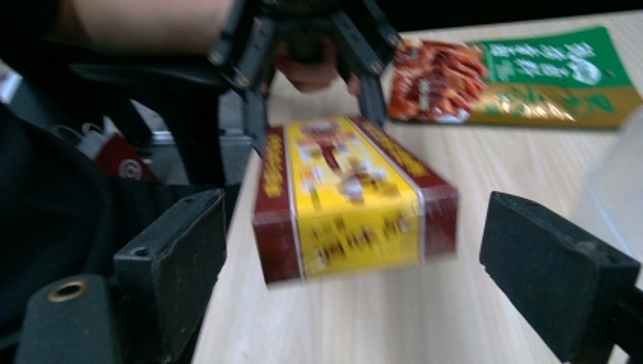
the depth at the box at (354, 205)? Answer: 4.3 inches.
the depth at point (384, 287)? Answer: 9.0 inches.
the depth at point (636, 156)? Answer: 7.9 inches.
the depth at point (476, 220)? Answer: 10.0 inches.
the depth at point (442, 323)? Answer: 8.2 inches.
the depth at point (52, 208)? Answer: 10.2 inches.
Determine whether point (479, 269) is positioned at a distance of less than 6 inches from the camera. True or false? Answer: False.
